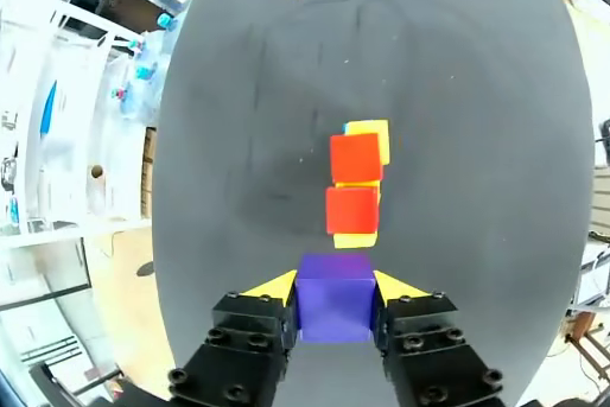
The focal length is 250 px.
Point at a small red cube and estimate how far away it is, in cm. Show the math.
Position in the image: (350, 204)
Opposite edges: (326, 210), (377, 210)
Size in the image = 377 - 326 = 51 px
True size ≈ 3.2 cm
Depth = focal length × true size / size in the image = 250 × 3.2 / 51 = 15.7 cm
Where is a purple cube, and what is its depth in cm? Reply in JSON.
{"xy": [335, 281], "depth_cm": 8.7}
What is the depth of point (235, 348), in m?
0.060
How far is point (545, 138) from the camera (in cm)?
21.6
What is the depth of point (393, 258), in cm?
26.2
